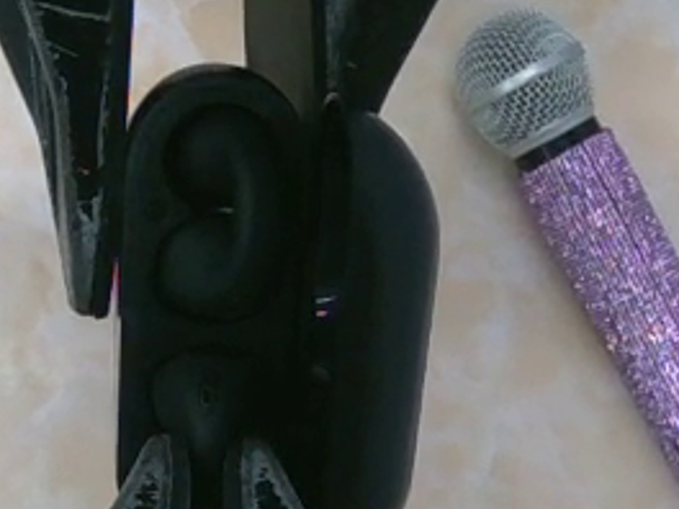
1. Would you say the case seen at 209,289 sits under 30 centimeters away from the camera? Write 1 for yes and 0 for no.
1
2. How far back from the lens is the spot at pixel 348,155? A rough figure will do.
13 centimeters
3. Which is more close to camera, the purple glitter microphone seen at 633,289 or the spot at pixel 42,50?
the spot at pixel 42,50
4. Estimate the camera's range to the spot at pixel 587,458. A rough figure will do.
45 centimeters
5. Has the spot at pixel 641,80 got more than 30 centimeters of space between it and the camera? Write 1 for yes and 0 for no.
1
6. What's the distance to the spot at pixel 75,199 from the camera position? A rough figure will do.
15 centimeters
